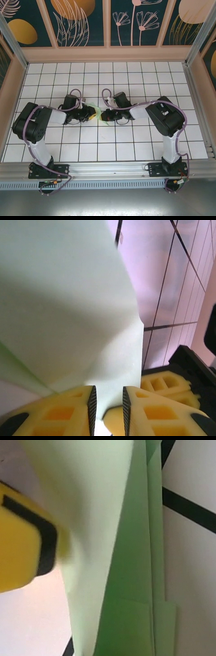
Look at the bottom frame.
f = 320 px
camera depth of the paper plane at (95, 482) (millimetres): 91
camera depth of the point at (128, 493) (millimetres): 92
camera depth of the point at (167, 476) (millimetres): 86
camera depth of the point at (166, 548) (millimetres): 85
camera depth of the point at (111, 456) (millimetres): 85
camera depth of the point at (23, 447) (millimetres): 130
